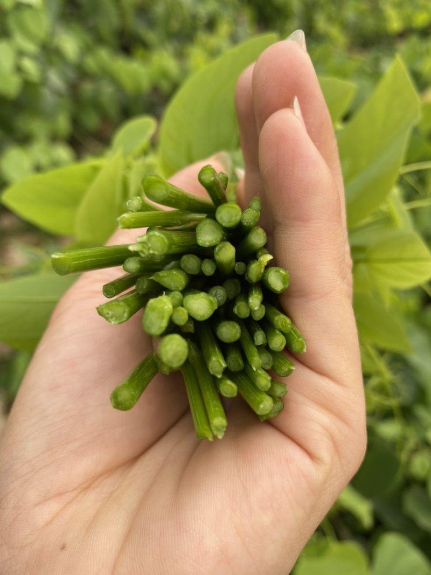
Input: In the actual world, the thin stalk at (208, 393) is how far from the large green leaf at (377, 142)? Roughly is fine.
Output: 4 inches
